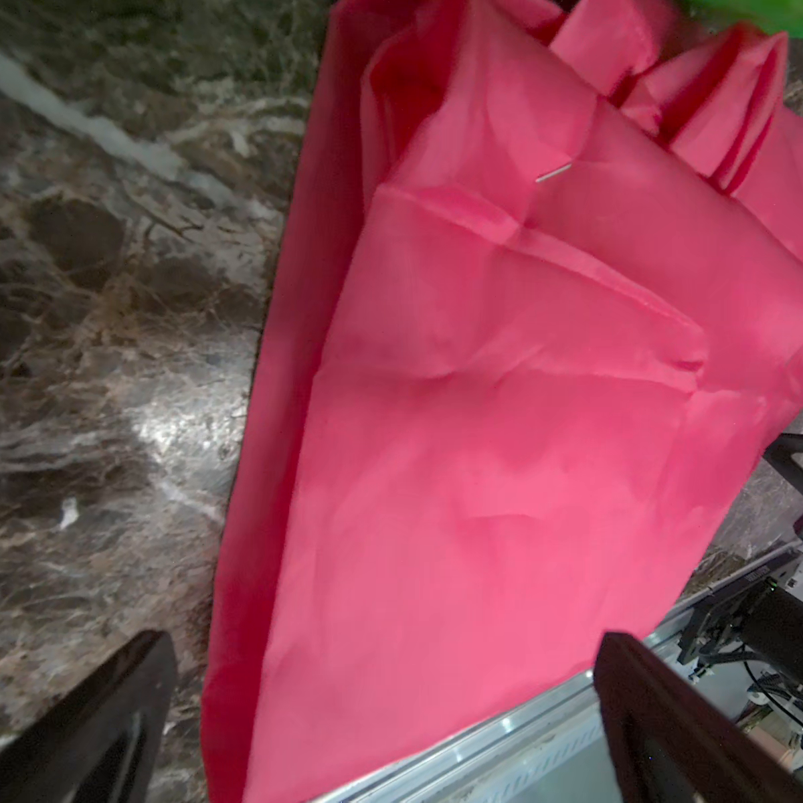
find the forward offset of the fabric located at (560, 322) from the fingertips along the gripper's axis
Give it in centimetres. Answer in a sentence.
That'd be 6.4cm.
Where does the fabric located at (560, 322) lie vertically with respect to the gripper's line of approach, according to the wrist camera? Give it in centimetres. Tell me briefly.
4.8cm up relative to the gripper axis.
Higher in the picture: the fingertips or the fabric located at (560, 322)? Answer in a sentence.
In the picture, the fabric located at (560, 322) appears higher than the fingertips.
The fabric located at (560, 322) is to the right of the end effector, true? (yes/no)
yes
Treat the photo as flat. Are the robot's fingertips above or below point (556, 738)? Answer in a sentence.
The robot's fingertips appear above point (556, 738) in the photo.
